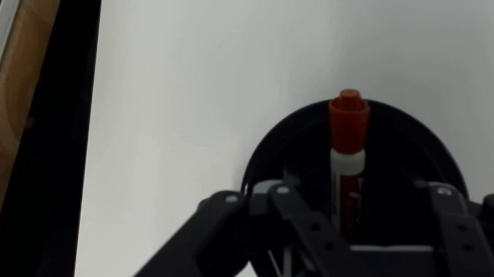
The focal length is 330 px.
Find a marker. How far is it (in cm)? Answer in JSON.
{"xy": [348, 106], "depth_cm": 14.3}
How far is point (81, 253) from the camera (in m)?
0.250
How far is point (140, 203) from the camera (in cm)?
25.6
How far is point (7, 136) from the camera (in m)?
0.259
